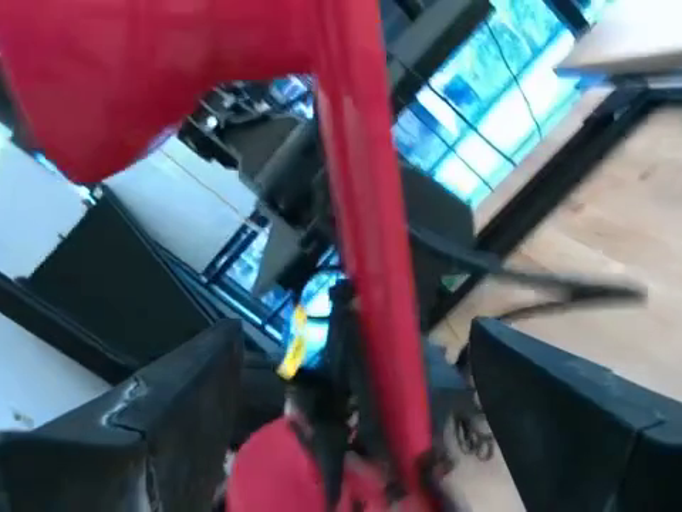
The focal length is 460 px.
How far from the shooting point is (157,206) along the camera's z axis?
2.803m

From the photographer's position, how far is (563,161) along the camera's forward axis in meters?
0.646

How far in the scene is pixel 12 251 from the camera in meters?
2.409

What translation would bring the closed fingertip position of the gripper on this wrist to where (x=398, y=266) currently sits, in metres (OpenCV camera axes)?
(0.016, -0.015, 0.061)

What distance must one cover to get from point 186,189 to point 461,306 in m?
2.523

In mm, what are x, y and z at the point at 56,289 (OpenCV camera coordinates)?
(-1429, 167, 2217)

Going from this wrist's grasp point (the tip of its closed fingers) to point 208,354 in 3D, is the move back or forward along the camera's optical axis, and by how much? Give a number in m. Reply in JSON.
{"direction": "back", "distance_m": 0.027}

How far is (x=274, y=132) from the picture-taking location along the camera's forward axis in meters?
0.300

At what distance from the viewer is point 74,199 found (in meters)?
2.485

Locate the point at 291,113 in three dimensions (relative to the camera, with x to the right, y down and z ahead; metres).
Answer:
(-0.033, -0.095, 0.304)

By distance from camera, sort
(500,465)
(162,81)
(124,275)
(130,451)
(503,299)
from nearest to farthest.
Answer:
(130,451) → (162,81) → (500,465) → (503,299) → (124,275)

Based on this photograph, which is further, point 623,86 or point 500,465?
point 623,86

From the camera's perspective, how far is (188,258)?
9.476 feet

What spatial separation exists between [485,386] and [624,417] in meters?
0.037

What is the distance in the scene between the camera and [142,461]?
5.6cm

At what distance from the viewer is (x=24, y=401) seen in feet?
7.301

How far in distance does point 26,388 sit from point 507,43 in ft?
10.812

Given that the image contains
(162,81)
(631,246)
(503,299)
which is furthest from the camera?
(503,299)

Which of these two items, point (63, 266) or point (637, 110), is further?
point (63, 266)

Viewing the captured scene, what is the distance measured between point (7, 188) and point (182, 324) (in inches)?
50.69

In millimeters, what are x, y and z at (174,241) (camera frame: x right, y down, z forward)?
(-1058, -95, 2856)

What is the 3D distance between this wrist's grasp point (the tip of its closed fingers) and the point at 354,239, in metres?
0.072

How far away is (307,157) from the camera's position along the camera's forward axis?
279mm

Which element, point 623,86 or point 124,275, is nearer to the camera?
point 623,86

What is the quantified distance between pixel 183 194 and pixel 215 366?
2.945 m

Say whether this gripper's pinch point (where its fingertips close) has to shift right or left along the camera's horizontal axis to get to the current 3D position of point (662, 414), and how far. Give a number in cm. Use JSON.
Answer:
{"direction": "right", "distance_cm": 3.9}

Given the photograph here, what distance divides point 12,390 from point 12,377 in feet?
0.251
